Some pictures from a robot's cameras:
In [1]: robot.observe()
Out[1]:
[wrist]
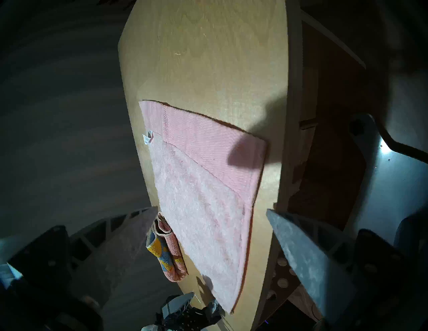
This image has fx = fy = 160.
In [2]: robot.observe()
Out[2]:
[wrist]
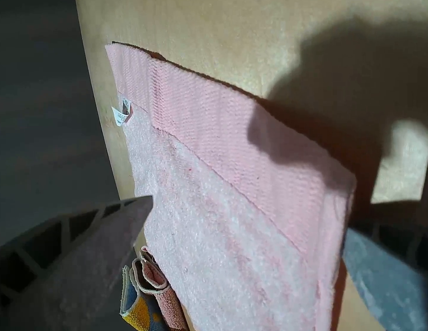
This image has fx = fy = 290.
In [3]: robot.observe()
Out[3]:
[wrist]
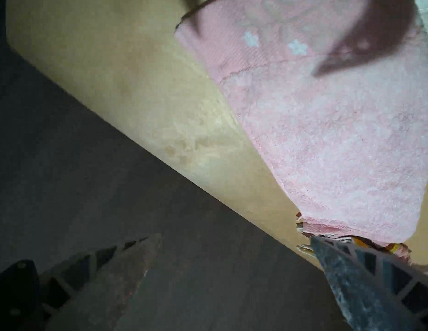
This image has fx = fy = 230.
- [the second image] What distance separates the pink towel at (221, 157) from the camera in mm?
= 174
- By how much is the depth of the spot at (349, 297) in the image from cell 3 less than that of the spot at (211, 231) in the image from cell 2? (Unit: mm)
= 138
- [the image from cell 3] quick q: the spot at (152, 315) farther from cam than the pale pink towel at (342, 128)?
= yep
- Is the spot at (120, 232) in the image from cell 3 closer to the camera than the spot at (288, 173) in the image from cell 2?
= nope
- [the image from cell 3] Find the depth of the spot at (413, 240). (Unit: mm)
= 314
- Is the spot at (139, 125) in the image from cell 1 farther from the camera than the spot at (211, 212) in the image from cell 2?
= yep
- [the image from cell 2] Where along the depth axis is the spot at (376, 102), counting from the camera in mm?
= 81
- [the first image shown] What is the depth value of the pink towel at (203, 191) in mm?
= 206
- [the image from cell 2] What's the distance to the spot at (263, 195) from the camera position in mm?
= 148
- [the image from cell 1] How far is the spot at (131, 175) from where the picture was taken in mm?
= 1131
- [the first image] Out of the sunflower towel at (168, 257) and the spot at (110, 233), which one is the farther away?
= sunflower towel at (168, 257)
